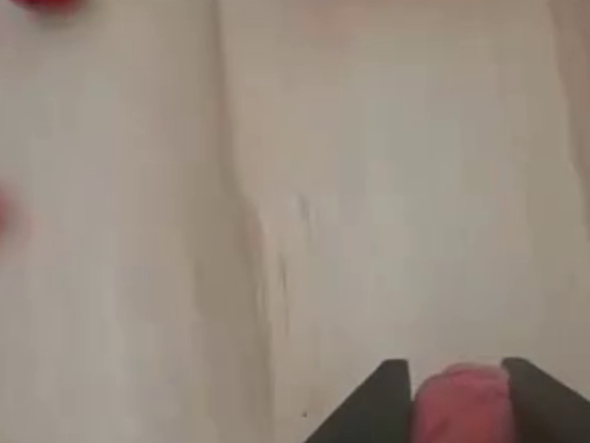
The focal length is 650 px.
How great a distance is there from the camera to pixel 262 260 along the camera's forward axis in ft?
0.72

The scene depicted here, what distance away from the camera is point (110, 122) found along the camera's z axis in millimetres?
242

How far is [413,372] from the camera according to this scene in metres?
0.20

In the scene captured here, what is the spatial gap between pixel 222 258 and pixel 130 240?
0.107ft

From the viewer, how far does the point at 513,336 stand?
7.80 inches

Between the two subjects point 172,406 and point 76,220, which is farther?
point 76,220

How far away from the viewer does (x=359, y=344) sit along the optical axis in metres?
0.21

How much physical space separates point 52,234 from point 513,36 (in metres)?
0.17

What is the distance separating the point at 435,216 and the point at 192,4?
116mm

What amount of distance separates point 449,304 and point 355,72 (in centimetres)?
8.6

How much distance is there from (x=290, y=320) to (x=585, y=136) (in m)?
0.12

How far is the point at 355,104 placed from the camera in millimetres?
225

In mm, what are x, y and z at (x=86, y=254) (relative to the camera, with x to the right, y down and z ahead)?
(-69, 12, 234)

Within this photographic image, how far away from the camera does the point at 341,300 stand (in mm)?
212

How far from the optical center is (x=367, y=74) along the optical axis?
0.742ft

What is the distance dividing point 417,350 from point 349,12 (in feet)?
0.39

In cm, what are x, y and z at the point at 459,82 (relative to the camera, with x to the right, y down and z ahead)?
(5.6, -4.7, 21.9)

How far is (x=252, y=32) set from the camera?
0.24 m

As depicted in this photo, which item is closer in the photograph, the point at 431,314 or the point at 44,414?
the point at 431,314

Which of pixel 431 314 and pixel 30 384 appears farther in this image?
pixel 30 384

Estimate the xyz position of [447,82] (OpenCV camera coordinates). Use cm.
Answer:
(5.2, -4.7, 22.0)
